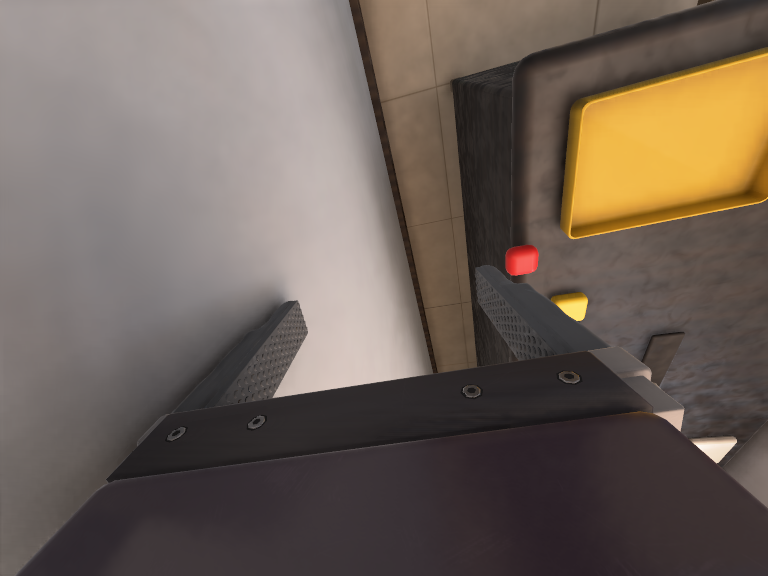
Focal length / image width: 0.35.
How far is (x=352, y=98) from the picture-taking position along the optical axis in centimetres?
57.4

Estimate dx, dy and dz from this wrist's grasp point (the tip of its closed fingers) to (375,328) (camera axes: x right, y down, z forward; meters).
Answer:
(-0.015, 0.052, 0.256)

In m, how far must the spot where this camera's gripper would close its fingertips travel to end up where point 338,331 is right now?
0.12

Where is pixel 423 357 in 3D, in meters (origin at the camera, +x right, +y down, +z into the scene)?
(0.158, 0.279, 1.184)

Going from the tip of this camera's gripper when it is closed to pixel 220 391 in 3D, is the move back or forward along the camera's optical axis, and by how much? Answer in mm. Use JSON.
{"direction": "back", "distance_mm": 80}

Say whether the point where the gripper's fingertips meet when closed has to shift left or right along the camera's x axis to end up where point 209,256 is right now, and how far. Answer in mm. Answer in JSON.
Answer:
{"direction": "left", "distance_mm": 83}

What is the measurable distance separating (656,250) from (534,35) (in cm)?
79.4

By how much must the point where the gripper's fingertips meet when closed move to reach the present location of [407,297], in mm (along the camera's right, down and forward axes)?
(74, 22, 778)

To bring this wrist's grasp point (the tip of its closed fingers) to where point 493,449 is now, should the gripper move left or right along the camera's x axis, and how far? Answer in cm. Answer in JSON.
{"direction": "right", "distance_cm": 1.6}

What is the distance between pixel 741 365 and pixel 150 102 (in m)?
0.91

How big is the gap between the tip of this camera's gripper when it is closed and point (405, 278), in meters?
0.82

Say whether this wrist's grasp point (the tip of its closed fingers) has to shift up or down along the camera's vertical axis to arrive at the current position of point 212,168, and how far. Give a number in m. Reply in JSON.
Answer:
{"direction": "up", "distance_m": 0.069}

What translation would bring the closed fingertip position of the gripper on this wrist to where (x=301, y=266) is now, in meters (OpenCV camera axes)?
(-0.066, -0.025, 0.044)

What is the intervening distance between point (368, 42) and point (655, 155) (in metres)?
0.86

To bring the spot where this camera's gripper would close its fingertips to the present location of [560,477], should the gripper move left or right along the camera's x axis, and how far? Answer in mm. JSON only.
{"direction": "right", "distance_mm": 24}

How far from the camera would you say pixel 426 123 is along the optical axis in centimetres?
99.2

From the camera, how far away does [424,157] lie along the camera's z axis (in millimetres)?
1055

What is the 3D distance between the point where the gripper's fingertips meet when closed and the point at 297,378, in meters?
0.08

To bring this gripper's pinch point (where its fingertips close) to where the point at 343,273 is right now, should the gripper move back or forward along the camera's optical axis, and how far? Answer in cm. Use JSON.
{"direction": "forward", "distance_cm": 14.6}

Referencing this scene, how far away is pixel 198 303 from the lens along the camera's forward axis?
12.6 cm
